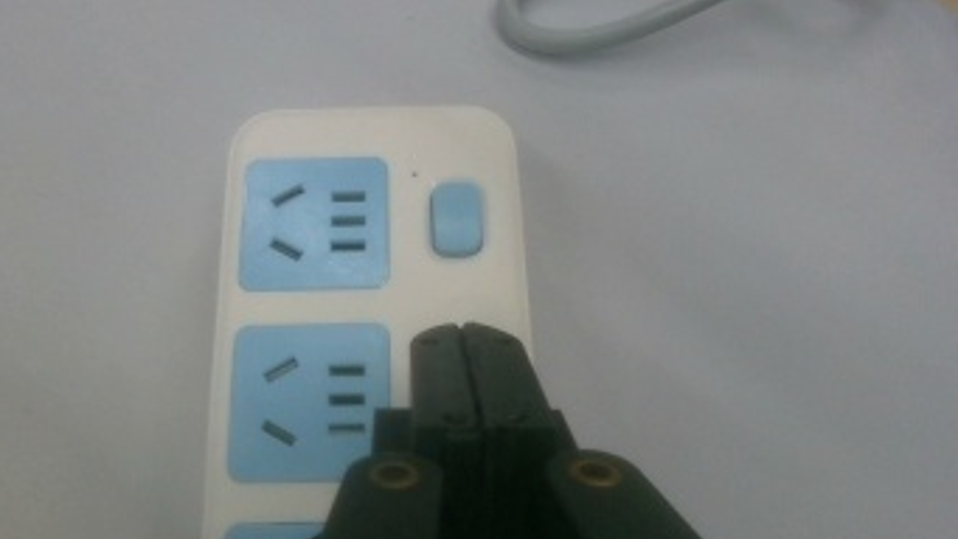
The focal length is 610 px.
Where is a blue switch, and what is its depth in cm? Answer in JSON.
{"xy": [456, 217], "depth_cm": 14.2}
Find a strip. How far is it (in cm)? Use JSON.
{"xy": [375, 293], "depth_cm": 13.7}
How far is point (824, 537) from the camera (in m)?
0.15
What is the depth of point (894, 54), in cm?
19.7
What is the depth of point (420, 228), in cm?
14.2
